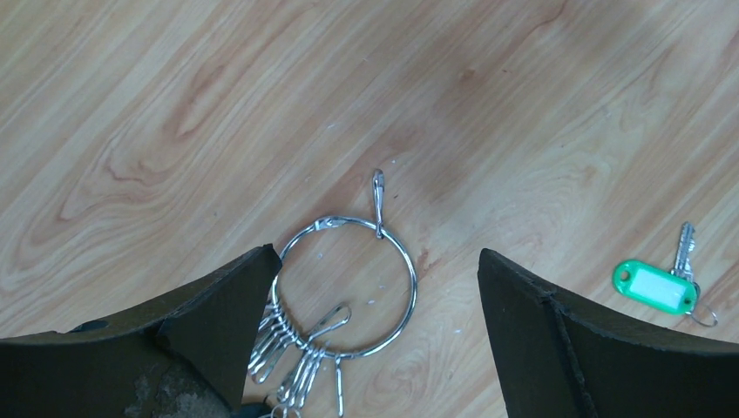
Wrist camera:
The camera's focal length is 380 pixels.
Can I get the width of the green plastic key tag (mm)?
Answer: 21 mm
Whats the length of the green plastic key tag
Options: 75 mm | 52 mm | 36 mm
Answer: 52 mm
